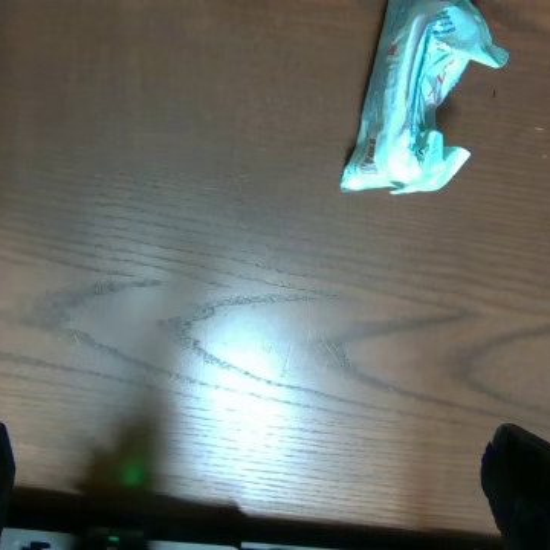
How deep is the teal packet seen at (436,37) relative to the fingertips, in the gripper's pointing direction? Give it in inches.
About 8.0 inches along the axis.
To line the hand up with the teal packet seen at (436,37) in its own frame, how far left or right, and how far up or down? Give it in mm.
Shift 95 millimetres to the right and 71 millimetres up.
